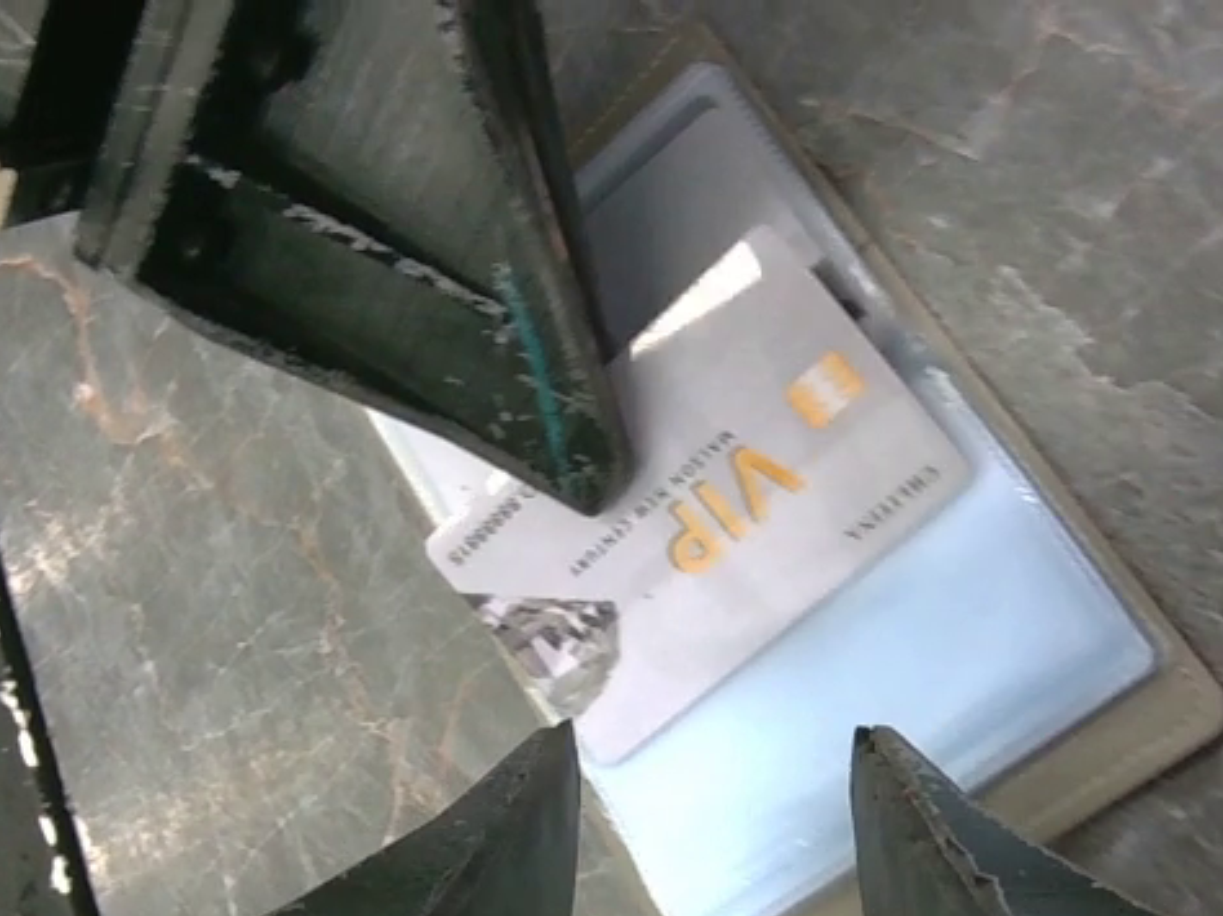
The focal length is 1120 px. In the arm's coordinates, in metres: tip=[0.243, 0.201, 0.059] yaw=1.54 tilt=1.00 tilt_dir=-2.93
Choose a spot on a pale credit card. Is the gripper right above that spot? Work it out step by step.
Pale credit card: pixel (801, 463)
Going straight down, the gripper lands at: (805, 738)
Gap right in the picture ≈ 0.002 m
Gap up in the picture ≈ 0.046 m
Picture right, in the arm's axes = (cos(yaw), sin(yaw)) = (cos(1.54), sin(1.54)) = (0.031, 1.000)
Picture up, in the arm's axes = (-sin(yaw), cos(yaw)) = (-1.000, 0.031)
Move = gap right × picture right + gap up × picture up = 0.002 × (0.031, 1.000) + 0.046 × (-1.000, 0.031) = (-0.046, 0.003) m
New position = tip + move = (0.243, 0.201) + (-0.046, 0.003) = (0.197, 0.204) m
Distance to move = √((-0.046)² + 0.003²) = 0.046 m
Lined up (within 0.02 m)? 0.046 ≥ 0.02, so no
